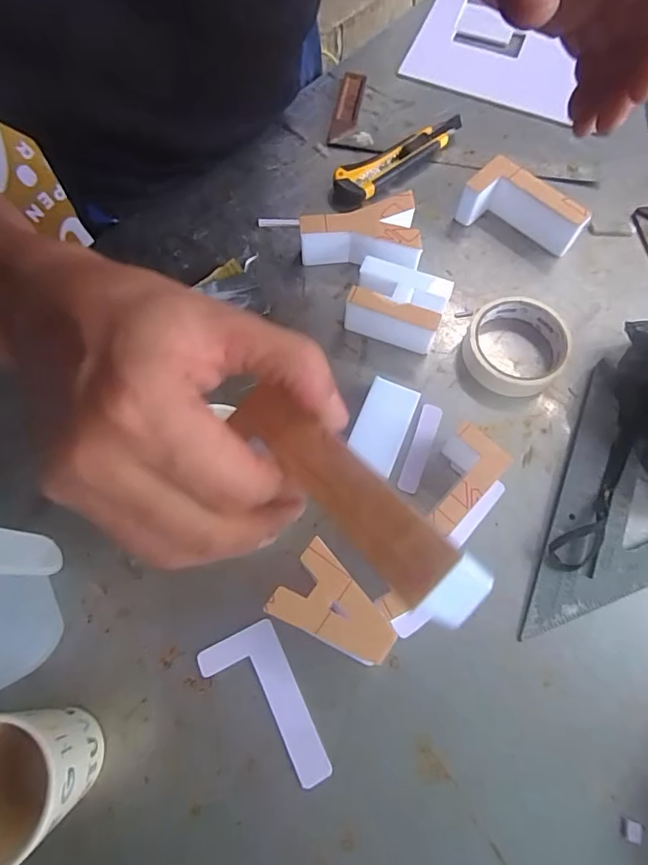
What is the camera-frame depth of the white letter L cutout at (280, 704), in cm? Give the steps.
Edge pixels: (232, 635), (309, 789)
Physical size across the view ≈ 12.1 cm
Size in the image = sqrt((309 - 232)^2 + (789 - 635)^2) = 172 px
Focal length ≈ 480 px
Distance from the camera = focal length * physical size / size in the image = 480 * 12.1 / 172 = 33.8 cm
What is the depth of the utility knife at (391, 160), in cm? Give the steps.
Edge pixels: (332, 185), (461, 127)
Physical size across the view ≈ 15.1 cm
Size in the image = sqrt((461 - 332)^2 + (185 - 127)^2) = 141 px
Distance from the camera = focal length * physical size / size in the image = 480 * 15.1 / 141 = 51.4 cm
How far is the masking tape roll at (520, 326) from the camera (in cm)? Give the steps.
Edge pixels: (460, 348), (570, 348)
Physical size across the view ≈ 9.9 cm
Size in the image = 570 - 460 = 110 px
Distance from the camera = focal length * physical size / size in the image = 480 * 9.9 / 110 = 43.2 cm
